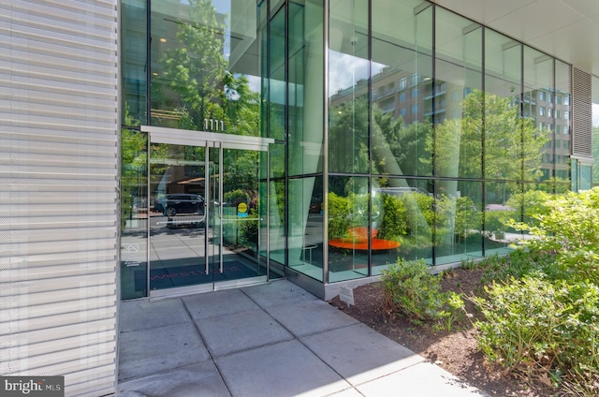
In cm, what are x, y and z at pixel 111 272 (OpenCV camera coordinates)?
(-143, 56, 231)

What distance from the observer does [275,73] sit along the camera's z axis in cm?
639

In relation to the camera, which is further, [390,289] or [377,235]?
[377,235]

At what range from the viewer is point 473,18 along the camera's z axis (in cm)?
724

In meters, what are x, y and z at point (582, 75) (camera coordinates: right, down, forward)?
(9.63, -4.19, 10.27)

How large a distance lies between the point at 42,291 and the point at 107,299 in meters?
0.39

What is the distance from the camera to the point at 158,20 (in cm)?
518

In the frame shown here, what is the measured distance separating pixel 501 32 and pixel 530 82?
1895 mm

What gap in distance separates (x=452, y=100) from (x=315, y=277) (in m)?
5.21

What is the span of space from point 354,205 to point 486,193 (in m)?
4.19

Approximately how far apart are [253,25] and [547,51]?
874 centimetres

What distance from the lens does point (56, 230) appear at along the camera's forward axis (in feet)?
7.00

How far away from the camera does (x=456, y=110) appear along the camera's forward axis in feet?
23.0

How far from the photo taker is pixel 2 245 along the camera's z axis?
6.36 feet

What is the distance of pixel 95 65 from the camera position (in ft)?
7.53

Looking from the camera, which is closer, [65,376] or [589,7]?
[65,376]

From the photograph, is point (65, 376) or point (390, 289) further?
point (390, 289)

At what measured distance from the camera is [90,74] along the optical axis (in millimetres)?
2271

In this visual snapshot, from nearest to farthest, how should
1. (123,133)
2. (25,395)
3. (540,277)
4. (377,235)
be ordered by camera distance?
(25,395) < (540,277) < (123,133) < (377,235)

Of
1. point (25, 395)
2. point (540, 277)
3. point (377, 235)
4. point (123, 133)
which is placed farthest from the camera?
point (377, 235)

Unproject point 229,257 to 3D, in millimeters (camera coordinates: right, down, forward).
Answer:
(-1365, 1145, 5910)

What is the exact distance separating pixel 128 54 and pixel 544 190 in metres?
11.1

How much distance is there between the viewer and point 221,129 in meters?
5.69
